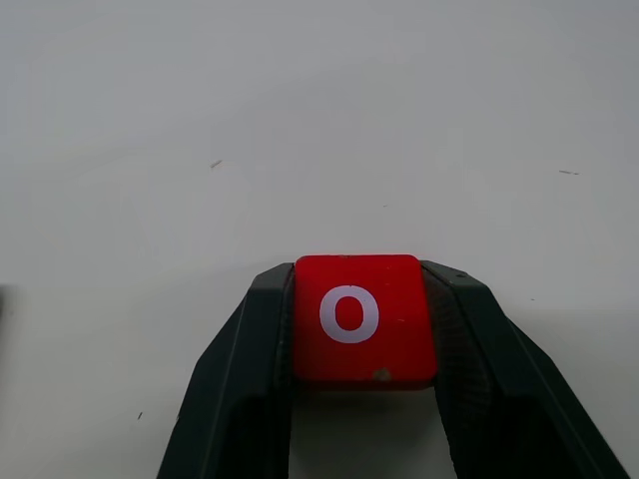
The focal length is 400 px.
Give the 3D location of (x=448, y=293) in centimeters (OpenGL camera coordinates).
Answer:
(2.7, -1.1, -7.7)

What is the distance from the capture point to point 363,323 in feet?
0.28

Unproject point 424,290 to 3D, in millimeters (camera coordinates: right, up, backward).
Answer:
(25, -12, -89)

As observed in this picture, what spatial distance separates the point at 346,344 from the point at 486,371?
1.16 inches

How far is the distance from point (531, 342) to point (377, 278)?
1.36 inches

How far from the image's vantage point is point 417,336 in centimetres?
8.3

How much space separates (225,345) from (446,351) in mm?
42

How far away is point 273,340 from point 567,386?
47 mm

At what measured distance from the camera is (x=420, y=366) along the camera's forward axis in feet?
0.27

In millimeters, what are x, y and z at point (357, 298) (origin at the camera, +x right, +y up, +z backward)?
(10, -13, -88)

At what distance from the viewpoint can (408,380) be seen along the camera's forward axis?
81 millimetres

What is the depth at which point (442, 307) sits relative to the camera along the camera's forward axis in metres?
0.08

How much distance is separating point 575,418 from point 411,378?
0.03 m

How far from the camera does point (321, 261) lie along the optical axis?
0.10 meters

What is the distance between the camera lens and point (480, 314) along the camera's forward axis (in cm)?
7.0

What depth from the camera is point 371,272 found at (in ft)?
0.30

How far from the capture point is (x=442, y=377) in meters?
0.08
